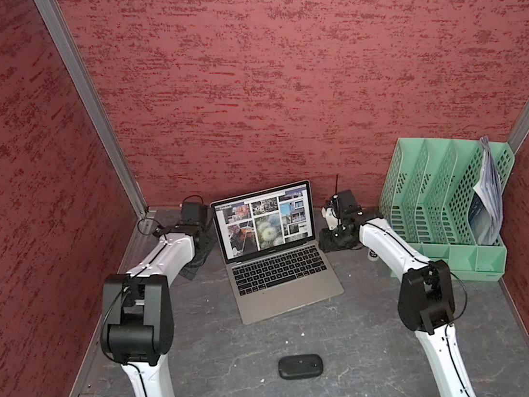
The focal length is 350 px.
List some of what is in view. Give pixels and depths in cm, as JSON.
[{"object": "black wireless mouse", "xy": [295, 365], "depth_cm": 86.8}, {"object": "papers in organizer", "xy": [486, 210], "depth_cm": 96.2}]
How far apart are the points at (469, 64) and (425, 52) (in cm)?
12.3
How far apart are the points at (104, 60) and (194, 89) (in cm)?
22.2
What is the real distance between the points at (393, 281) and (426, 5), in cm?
70.2
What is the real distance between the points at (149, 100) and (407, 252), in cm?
79.0
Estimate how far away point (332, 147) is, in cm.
107.3
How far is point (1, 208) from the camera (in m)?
0.67
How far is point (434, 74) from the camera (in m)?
0.90
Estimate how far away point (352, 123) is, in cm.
101.2
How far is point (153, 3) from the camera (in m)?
0.78
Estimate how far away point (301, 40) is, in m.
0.83
